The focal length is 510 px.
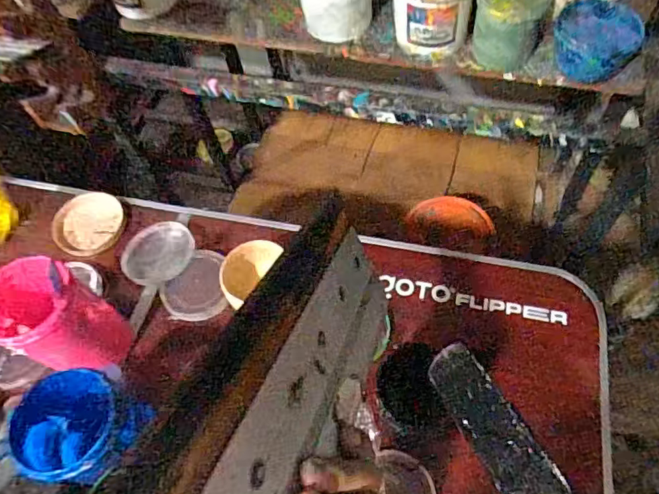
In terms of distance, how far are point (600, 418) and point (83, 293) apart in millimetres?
587

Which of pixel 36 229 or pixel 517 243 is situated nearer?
pixel 36 229

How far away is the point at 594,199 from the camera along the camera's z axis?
42.95 inches

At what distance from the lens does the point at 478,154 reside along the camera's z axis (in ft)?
4.553

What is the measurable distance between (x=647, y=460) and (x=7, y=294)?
119.0 cm

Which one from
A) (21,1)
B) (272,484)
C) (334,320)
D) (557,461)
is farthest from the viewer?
(21,1)

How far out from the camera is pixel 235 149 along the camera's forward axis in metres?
1.513

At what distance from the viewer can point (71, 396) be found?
49.7 centimetres

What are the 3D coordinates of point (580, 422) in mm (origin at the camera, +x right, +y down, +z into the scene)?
(287, 200, 565)

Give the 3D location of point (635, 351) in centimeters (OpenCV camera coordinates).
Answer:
(68.7, 23.3, 109.7)

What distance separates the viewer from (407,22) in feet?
2.308

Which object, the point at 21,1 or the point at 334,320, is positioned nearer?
the point at 334,320

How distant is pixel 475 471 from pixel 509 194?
0.969 m

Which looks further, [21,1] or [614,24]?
[21,1]

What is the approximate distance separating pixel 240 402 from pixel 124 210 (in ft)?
1.937

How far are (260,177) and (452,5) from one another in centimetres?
93.0

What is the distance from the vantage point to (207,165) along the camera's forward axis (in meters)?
1.263

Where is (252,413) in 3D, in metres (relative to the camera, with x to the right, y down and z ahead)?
(-0.034, 0.076, 0.240)

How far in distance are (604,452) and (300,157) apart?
1137 millimetres

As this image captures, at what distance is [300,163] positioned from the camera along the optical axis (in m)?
1.498

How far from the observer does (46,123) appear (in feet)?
2.727

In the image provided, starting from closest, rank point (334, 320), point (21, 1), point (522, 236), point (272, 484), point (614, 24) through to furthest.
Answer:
1. point (272, 484)
2. point (334, 320)
3. point (614, 24)
4. point (21, 1)
5. point (522, 236)

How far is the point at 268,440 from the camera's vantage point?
0.242m
